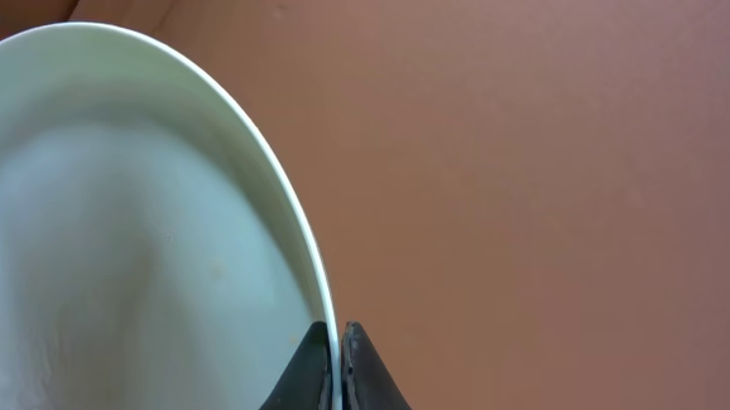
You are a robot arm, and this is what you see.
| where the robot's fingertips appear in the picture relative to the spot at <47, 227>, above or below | below |
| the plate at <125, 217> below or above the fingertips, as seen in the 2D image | above |
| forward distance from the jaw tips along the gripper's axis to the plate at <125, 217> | 4.5 centimeters |
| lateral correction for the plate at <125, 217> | left |
